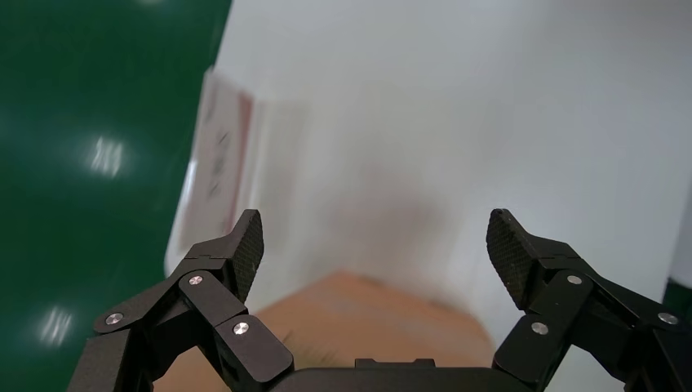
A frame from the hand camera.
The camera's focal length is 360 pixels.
i need the depth for point column 598, row 305
A: 2 cm B: 5 cm C: 21 cm D: 10 cm
Answer:
D
How far into the scene is point column 214, row 295, counting from the camera?
A: 2 cm B: 10 cm C: 1 cm D: 5 cm
Answer:
B
Compare point column 151, row 297 with point column 517, row 369: which one is closer to the camera?
A: point column 517, row 369 B: point column 151, row 297
Answer:
A
